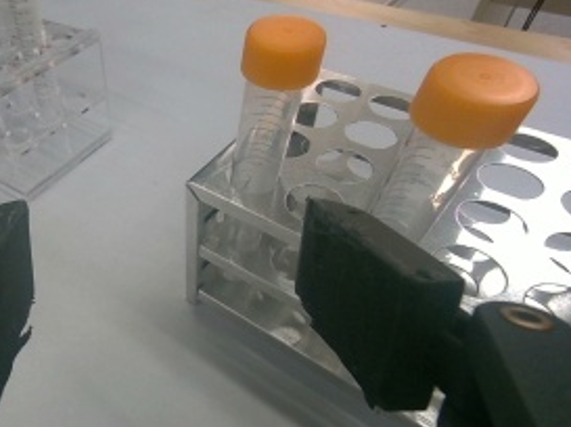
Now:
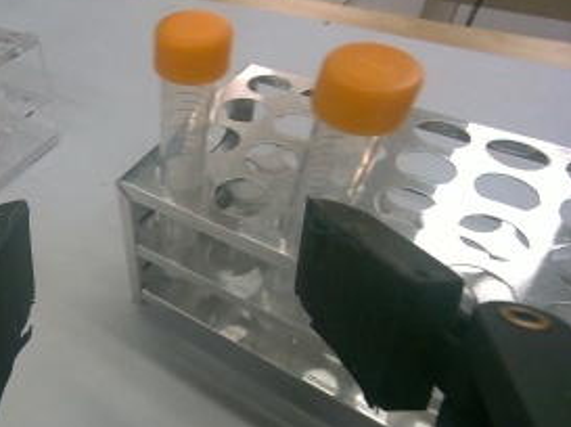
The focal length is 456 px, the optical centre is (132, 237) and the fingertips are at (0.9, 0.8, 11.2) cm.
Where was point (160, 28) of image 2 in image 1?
[250, 32]
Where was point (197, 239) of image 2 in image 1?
[261, 241]
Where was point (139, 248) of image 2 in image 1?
[200, 248]
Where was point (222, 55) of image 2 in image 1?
[315, 62]
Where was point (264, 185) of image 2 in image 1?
[337, 192]
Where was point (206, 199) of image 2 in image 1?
[276, 204]
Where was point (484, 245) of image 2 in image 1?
[565, 265]
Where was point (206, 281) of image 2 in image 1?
[264, 283]
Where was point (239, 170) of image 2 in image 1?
[310, 176]
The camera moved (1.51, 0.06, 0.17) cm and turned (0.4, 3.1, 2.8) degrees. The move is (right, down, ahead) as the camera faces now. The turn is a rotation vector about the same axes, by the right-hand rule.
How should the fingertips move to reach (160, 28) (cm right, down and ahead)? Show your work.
Same point in image 1: (250, 32)
Lens distortion: small
Corrected for the turn = (250, 32) rotated by (-0.4, -3.1, -2.8) degrees = (214, 33)
Parallax in x = 214 − 160 = 54 px
Pixels from centre = 214 − 132 = 82 px
Depth = (focal length × move right − pixels from centre × move ahead) / parallax = (456 × 1.51 − 82 × 0.17) / 54 = (688.56 − 13.94) / 54 = 674.62 / 54 = 12.5 cm
Right of the camera = (x − centre x) × depth / focal length = (160 − 132) × 12.5 / 456 = 0.8 cm
Down from the camera = (y − centre y) × depth / focal length = (28 − 237) × 12.5 / 456 = -5.7 cm
From the fingertips = (right, down, depth) − fingertips = (0.8, -5.7, 12.5) − (0.9, 0.8, 11.2) = (-0.1, -6.5, 1.3) cm
Between the fingers? no
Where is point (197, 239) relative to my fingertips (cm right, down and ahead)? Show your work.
Same point in image 1: (261, 241)
Lens distortion: small
Corrected for the turn = (261, 241) rotated by (-0.4, -3.1, -2.8) degrees = (235, 238)
Parallax in x = 235 − 197 = 38 px
Pixels from centre = 235 − 132 = 103 px
Depth = (focal length × move right − pixels from centre × move ahead) / parallax = (456 × 1.51 − 103 × 0.17) / 38 = (688.56 − 17.51) / 38 = 671.05 / 38 = 17.7 cm
Right of the camera = (x − centre x) × depth / focal length = (197 − 132) × 17.7 / 456 = 2.5 cm
Down from the camera = (y − centre y) × depth / focal length = (239 − 237) × 17.7 / 456 = 0.1 cm
From the fingertips = (right, down, depth) − fingertips = (2.5, 0.1, 17.7) − (0.9, 0.8, 11.2) = (1.6, -0.7, 6.5) cm
Between the fingers? no
